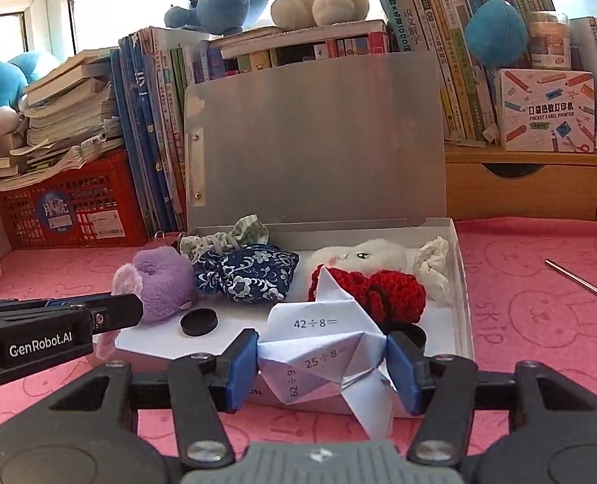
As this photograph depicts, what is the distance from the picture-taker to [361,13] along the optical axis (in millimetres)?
420

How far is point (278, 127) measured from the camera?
44.5 centimetres

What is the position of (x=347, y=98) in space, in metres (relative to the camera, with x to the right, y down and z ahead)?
(0.053, -0.161, 0.412)

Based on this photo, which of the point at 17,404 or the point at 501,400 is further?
the point at 17,404

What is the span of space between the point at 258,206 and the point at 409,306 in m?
0.248

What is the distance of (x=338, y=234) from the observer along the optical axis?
418 millimetres

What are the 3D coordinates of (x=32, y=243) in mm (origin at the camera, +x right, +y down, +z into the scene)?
(-510, 2, 623)

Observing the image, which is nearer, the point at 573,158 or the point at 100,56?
the point at 573,158

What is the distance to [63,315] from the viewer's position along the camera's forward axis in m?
0.124

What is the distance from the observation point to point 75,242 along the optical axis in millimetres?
584

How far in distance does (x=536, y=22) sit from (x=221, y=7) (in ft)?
1.297

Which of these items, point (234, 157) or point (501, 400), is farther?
point (234, 157)

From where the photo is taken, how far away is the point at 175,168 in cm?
51.1

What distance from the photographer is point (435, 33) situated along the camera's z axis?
413 mm

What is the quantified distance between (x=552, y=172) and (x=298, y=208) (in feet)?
0.993

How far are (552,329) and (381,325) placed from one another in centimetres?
13.9

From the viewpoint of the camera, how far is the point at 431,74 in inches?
14.67

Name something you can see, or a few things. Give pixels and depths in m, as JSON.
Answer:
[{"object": "blue floral pouch", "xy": [248, 273], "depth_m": 0.347}, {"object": "purple plush", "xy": [159, 281], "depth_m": 0.346}, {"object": "white plush", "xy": [369, 252], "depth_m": 0.327}, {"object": "open white box", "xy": [460, 289], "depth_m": 0.282}]
